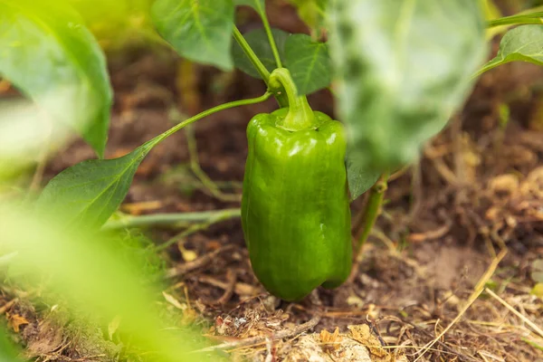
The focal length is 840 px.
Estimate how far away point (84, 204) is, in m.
0.447
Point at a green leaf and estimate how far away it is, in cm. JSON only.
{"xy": [91, 188], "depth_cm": 45.2}
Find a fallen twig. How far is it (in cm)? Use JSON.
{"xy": [265, 338], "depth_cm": 46.6}
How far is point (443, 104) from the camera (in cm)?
32.6
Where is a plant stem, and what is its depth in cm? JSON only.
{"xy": [171, 219], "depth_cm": 59.2}
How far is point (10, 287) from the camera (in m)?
0.530
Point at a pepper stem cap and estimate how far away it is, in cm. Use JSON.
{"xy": [295, 103], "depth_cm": 45.8}
